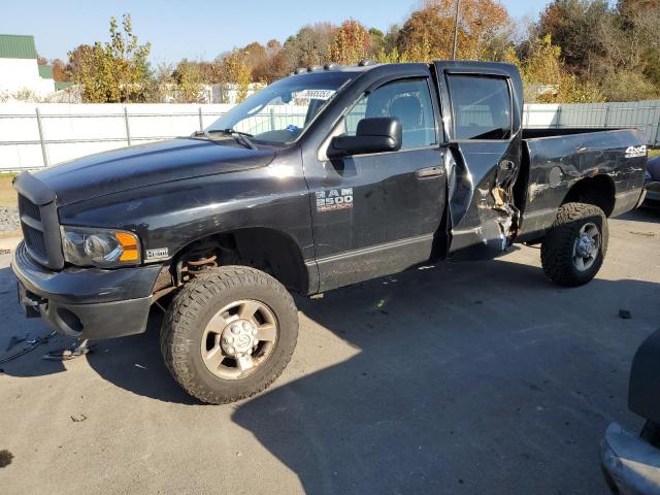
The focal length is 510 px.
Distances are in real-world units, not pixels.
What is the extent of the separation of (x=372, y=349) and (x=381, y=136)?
1610 mm

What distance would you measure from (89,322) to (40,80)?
61.0m

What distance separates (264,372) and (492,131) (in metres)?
2.78

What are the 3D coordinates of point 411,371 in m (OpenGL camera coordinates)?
(0.57, -0.86, -3.55)

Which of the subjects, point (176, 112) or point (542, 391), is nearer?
point (542, 391)

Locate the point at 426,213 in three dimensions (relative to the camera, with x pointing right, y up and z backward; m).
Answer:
(0.73, 0.25, -3.88)

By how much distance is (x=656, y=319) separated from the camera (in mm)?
4332

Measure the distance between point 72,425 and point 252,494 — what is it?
1287 mm

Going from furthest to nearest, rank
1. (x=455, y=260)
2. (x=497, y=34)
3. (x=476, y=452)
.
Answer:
1. (x=497, y=34)
2. (x=455, y=260)
3. (x=476, y=452)

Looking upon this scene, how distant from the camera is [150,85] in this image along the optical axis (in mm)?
23078

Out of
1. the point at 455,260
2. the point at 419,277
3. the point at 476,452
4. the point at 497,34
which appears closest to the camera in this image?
the point at 476,452

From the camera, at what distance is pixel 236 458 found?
2.70m

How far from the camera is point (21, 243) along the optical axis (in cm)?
355

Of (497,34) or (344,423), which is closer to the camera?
(344,423)

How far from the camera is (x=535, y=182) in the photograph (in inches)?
180

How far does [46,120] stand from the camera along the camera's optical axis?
634 inches

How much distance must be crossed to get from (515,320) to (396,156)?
182 centimetres

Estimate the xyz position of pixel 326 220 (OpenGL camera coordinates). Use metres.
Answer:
(-0.02, 0.18, -3.39)

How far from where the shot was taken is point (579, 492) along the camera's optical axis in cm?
241

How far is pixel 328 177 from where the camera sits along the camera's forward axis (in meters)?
3.37

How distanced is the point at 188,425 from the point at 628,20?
46618 millimetres

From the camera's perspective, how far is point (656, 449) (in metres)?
1.73

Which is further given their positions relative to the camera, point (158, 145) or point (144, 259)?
point (158, 145)
